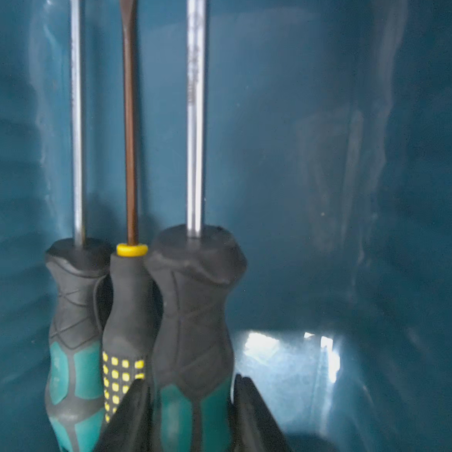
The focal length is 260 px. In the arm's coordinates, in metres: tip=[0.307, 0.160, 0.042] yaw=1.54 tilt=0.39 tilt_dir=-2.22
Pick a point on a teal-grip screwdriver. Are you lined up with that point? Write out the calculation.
Teal-grip screwdriver: pixel (77, 257)
Where the gripper would land: (193, 381)
Error right in the image: about -0.053 m
Error up in the image: about 0.036 m
Image right, in the arm's axes = (cos(yaw), sin(yaw)) = (cos(1.54), sin(1.54)) = (0.031, 1.000)
Image up, in the arm's axes = (-sin(yaw), cos(yaw)) = (-1.000, 0.031)
Move = error right * image right + error up * image up = -0.053 * (0.031, 1.000) + 0.036 * (-1.000, 0.031) = (-0.038, -0.052) m
Goal = tip + move = (0.307, 0.160) + (-0.038, -0.052) = (0.269, 0.108) m
Distance to move = sqrt((-0.038)^2 + (-0.052)^2) = 0.064 m
Lined up (within 0.02 m)? 0.064 >= 0.02, so no
